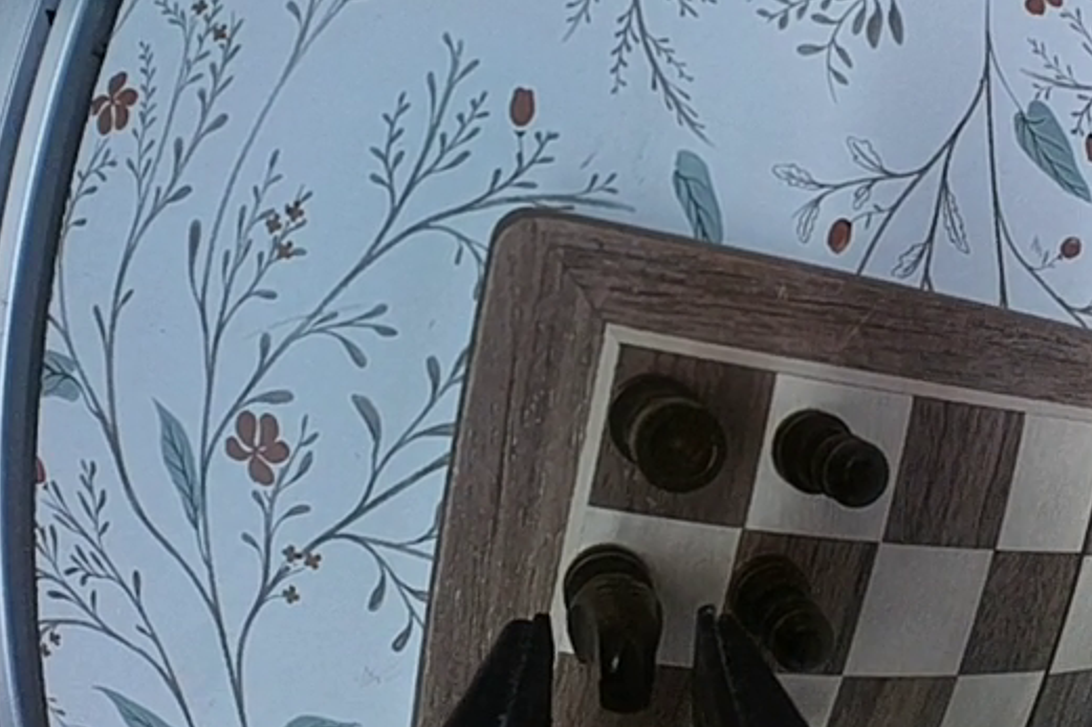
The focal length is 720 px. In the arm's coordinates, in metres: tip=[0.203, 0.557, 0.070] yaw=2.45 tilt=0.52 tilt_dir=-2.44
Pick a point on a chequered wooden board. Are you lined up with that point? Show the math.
Chequered wooden board: at (1011, 600)
Spot straight below the gripper: (620, 645)
Gap right in the image ~ 0.091 m
Gap up in the image ~ -0.018 m, after correcting for the viewing angle (in raw pixels, the point is above the landing spot)
Image right, in the arm's axes = (cos(yaw), sin(yaw)) = (cos(2.45), sin(2.45)) = (-0.770, 0.638)
Image up, in the arm's axes = (-sin(yaw), cos(yaw)) = (-0.638, -0.770)
Move = gap right * image right + gap up * image up = 0.091 * (-0.770, 0.638) + (-0.018) * (-0.638, -0.770) = (-0.059, 0.072) m
Goal = tip + move = (0.203, 0.557) + (-0.059, 0.072) = (0.144, 0.629) m
Distance to move = sqrt((-0.059)**2 + 0.072**2) = 0.093 m
Lined up (within 0.02 m)? 0.093 >= 0.02, so no
